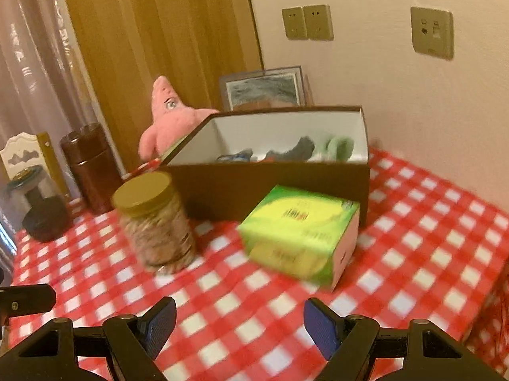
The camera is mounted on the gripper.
**Question:** If a horizontal line swept up the image from its bottom edge, which would it touch first, the gold-lidded jar or the pink star-shaped plush toy?
**Answer:** The gold-lidded jar

**Question:** If the camera faces along -z, as in OpenGL, which would have the smaller z coordinate, the gold-lidded jar or the pink star-shaped plush toy?
**Answer:** The pink star-shaped plush toy

**Question:** Tapping the gold-lidded jar on its left edge sends it which way, away from the centre or toward the centre of the image?
**Answer:** Toward the centre

